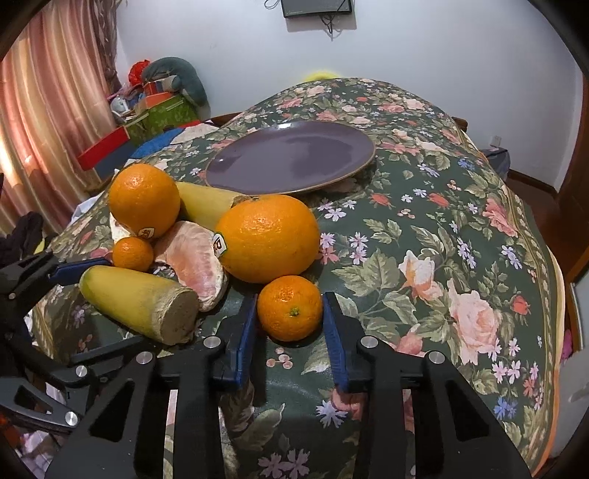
Q: What distance separates the small mandarin at (289, 307) from point (333, 146) in centimetres?
A: approx. 21.6 centimeters
Q: I want to know how far the purple plate at (235, 165) is from the camera. (in centimetres)
A: approx. 26.4 centimeters
Q: Tell me if the floral cloth at (422, 228) is beyond 6.5 centimeters from the camera. Reply YES or NO.
A: YES
Q: How much distance separates the camera from the small mandarin at (289, 307) in centimetres?
A: approx. 10.1 centimeters
Q: How far into the scene is point (106, 284), counting from the camera in centimetres?
A: approx. 11.5 centimeters
